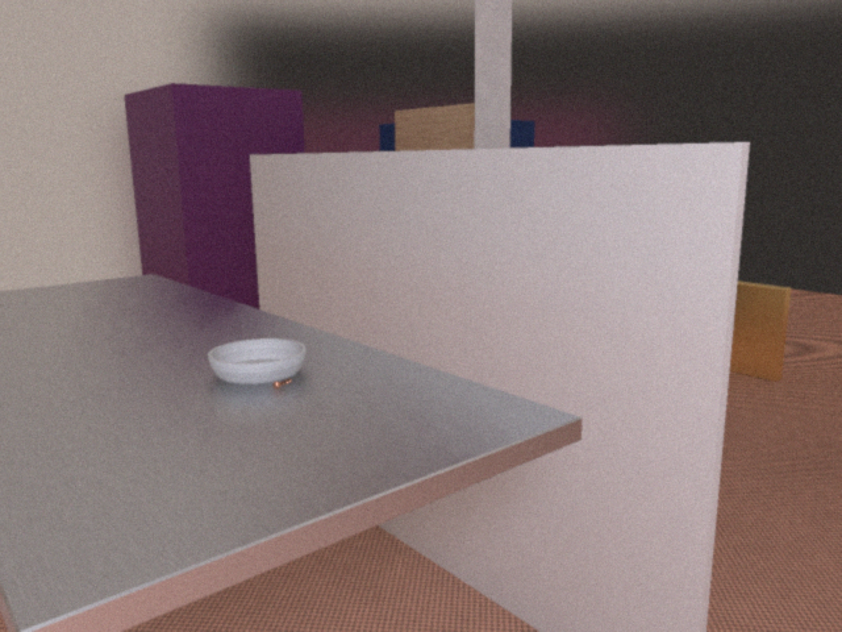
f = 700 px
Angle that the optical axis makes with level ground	13 deg
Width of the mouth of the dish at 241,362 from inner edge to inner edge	12.7 cm
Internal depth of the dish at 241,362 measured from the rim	2.8 cm
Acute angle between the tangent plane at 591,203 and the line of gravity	0 deg
